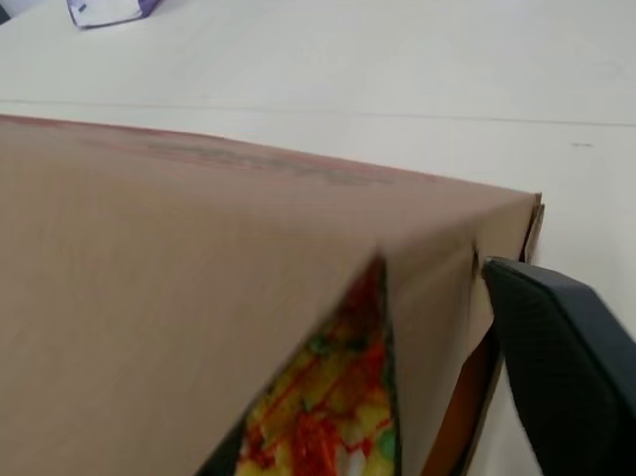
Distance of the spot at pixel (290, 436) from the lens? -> 187 mm.
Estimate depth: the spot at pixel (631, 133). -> 280 mm.
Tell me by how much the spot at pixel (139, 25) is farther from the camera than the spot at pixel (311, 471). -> 481 mm.
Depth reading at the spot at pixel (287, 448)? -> 186 mm.
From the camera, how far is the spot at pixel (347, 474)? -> 177 mm.
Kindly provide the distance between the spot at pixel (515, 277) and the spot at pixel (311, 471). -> 132 mm.
